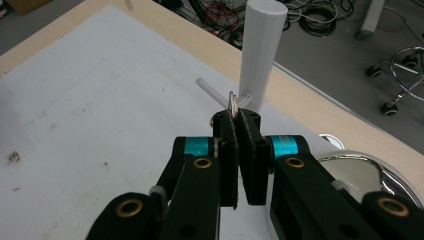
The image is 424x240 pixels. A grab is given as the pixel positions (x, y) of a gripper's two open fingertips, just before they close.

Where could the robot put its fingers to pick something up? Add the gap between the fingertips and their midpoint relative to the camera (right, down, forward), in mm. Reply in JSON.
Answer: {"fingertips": [[198, 107], [213, 80]], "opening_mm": 58, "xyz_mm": [-9, -44, 368]}

